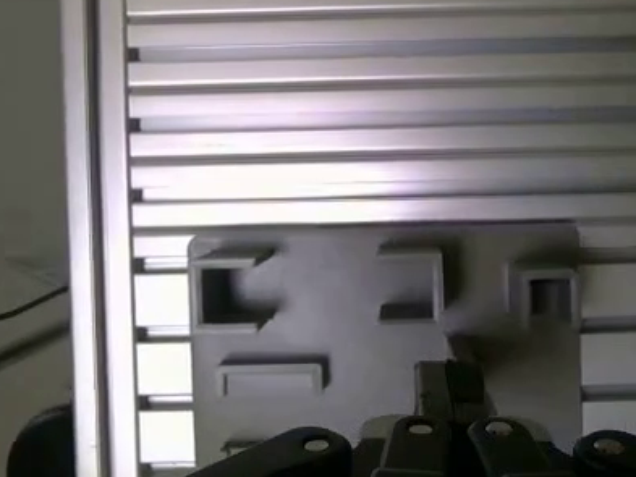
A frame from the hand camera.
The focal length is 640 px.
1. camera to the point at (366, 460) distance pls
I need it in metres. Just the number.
0.119
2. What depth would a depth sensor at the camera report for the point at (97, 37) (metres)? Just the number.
0.376
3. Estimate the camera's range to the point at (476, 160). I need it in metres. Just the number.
0.349
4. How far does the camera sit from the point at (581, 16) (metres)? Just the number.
0.333
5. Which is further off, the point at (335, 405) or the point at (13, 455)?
point at (13, 455)
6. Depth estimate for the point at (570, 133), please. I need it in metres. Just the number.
0.341
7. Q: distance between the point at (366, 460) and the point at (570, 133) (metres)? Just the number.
0.276
